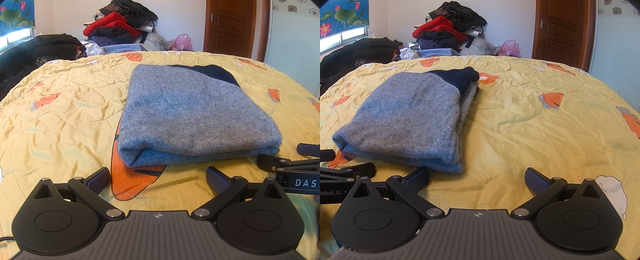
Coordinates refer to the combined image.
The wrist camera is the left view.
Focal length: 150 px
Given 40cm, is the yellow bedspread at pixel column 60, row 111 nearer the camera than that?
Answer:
yes
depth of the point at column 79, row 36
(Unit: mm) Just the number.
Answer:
1998
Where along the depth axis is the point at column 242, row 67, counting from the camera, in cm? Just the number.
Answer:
52.1
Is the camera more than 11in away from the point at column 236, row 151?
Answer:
no
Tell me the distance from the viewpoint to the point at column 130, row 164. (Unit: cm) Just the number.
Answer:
15.1
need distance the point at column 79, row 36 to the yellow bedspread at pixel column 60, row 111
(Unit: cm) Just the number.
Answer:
275.0
